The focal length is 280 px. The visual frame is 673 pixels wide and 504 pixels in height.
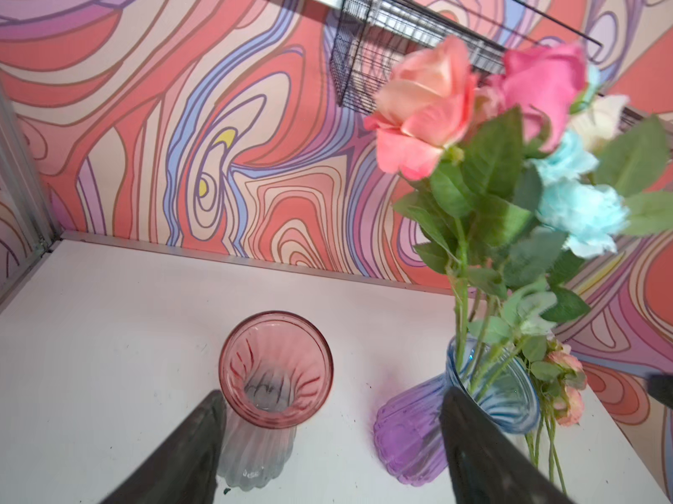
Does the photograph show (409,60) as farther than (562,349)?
No

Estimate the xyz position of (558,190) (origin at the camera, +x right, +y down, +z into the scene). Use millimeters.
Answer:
(171, -44, 219)

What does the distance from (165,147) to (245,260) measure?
0.820ft

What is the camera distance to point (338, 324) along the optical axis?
560 millimetres

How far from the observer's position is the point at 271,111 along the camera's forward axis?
17.74 inches

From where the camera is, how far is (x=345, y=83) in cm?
41.9

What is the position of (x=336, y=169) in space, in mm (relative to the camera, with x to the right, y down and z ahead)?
(-1, -144, 527)

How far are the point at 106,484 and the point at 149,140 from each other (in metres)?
0.442

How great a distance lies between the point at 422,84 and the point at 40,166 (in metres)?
0.618

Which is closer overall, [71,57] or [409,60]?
[409,60]

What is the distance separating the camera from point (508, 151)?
0.172 m

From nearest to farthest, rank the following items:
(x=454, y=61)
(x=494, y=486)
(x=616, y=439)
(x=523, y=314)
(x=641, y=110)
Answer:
(x=494, y=486) → (x=454, y=61) → (x=523, y=314) → (x=641, y=110) → (x=616, y=439)

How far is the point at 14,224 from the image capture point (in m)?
0.468

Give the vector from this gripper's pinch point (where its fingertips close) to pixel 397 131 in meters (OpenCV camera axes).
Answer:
(0.044, -0.126, 0.097)

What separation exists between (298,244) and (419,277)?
1.076 feet

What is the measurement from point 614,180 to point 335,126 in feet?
1.192

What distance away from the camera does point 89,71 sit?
38.5 cm

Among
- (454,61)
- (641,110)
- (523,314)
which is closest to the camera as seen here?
(454,61)

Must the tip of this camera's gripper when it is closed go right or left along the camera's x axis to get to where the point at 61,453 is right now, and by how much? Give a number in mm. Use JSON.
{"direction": "left", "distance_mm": 313}

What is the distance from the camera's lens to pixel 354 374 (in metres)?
0.498

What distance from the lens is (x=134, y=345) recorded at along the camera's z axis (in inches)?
16.52

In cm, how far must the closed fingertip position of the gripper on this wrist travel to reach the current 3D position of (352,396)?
41.4

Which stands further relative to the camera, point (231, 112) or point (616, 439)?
point (616, 439)

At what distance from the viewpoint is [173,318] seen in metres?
0.466

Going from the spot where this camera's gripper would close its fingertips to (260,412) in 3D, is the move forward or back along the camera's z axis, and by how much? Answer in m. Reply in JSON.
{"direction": "forward", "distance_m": 0.124}

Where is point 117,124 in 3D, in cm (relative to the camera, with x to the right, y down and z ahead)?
(-34.3, -18.7, 43.3)

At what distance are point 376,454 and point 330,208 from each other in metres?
0.401
